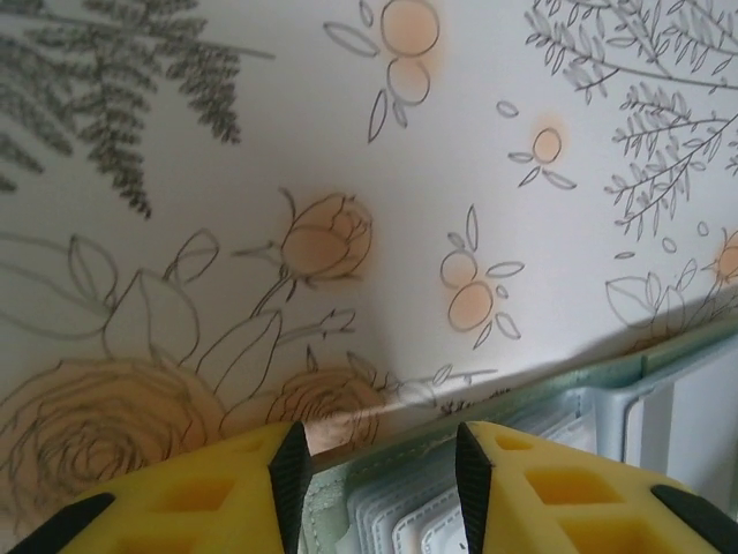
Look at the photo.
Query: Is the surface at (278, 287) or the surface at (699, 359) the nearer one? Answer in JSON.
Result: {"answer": "surface at (278, 287)"}
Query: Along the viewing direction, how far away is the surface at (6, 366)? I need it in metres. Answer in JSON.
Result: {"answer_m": 0.072}
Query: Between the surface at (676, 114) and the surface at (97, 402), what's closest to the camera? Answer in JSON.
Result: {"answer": "surface at (97, 402)"}
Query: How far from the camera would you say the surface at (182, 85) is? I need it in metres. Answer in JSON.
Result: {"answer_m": 0.074}
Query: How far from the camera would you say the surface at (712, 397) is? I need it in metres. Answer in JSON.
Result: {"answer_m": 0.134}
